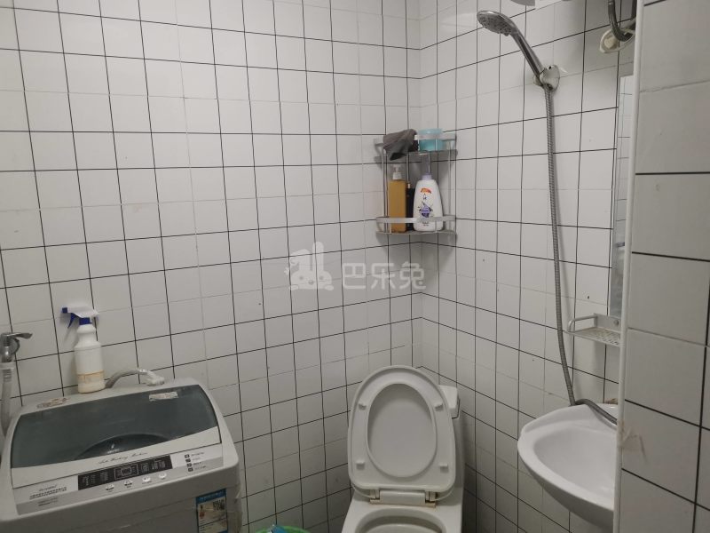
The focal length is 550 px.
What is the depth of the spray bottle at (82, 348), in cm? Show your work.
Edge pixels: (78, 304), (96, 391)
Physical size ≈ 24.5 cm
Size in the image = sqrt((96 - 78)^2 + (391 - 304)^2) = 89 px
Distance = focal length * physical size / size in the image = 550 * 24.5 / 89 = 151.4 cm
